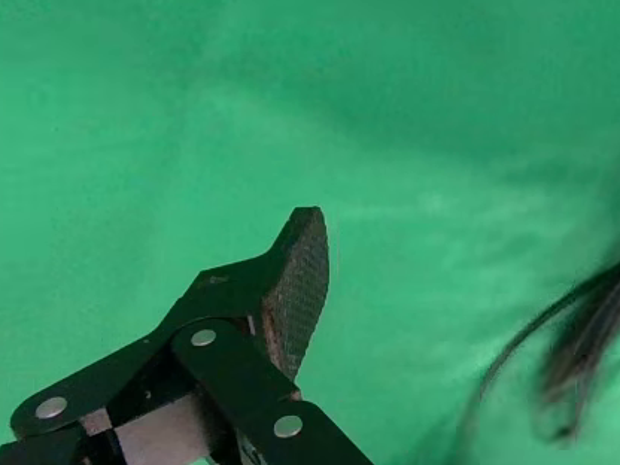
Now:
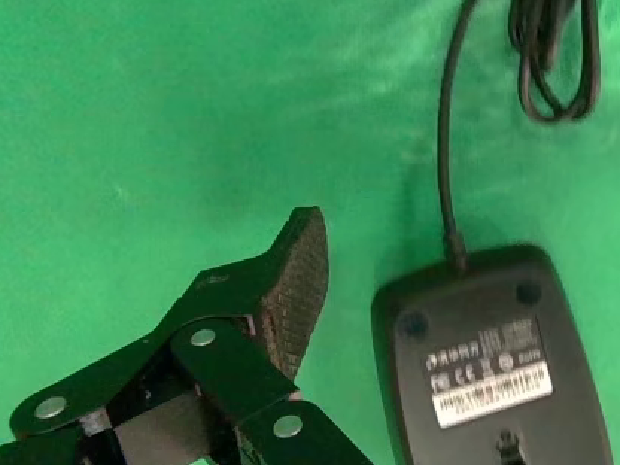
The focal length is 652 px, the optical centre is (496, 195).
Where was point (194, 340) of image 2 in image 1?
on the gripper
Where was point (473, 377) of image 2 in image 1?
out of view
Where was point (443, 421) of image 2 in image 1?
out of view
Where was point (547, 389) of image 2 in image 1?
out of view
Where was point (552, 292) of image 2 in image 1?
out of view
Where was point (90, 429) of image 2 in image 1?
on the gripper
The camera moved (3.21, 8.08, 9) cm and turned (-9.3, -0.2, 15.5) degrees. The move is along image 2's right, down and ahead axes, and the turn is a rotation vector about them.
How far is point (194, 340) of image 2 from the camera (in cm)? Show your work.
In image 1: it moves with the camera, so can't triangulate
Estimated depth ≈ 9.9 cm
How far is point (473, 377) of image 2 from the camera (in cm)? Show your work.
In image 1: out of view, so can't triangulate
Estimated depth ≈ 17.2 cm
